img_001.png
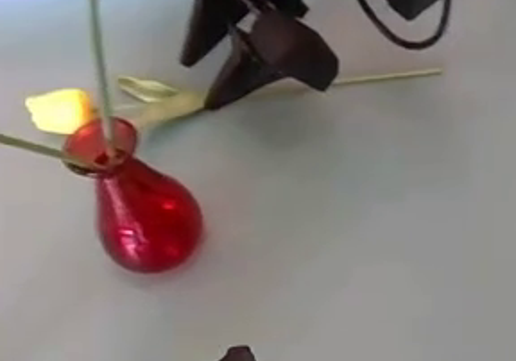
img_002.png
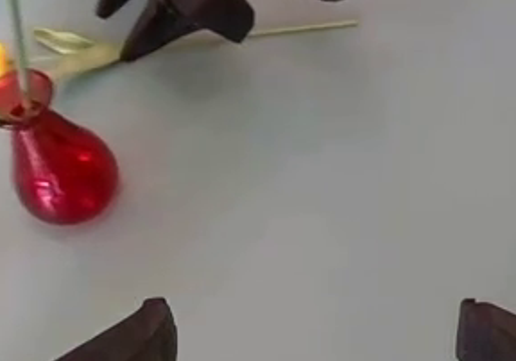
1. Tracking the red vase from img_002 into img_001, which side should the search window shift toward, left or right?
right
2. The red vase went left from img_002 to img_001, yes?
no
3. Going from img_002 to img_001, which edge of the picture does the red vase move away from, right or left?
left
